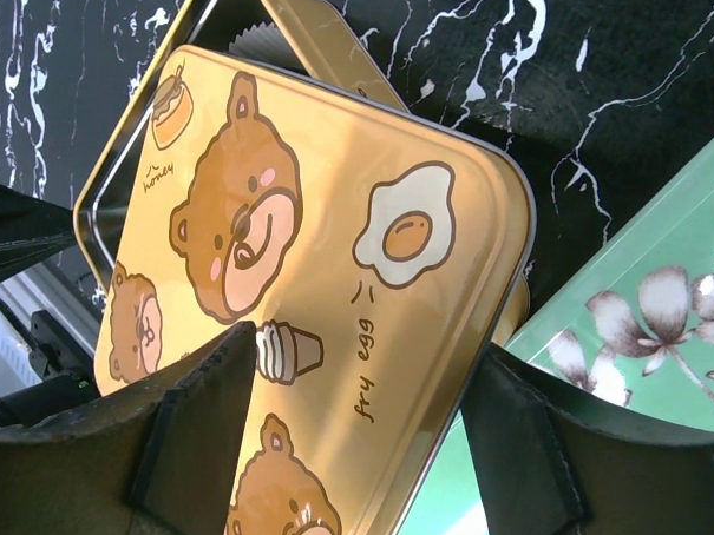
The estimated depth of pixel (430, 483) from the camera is 23.0 centimeters.
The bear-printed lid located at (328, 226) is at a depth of 13.3 centimeters.
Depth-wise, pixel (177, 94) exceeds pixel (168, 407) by 10.7 centimeters.
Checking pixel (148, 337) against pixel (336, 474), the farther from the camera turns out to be pixel (148, 337).
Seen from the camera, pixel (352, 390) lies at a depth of 12.6 centimeters.
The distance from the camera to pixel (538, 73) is 17.3 centimeters.
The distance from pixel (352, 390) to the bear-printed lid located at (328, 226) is 4.6 centimeters.
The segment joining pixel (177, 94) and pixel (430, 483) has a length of 21.6 centimeters.
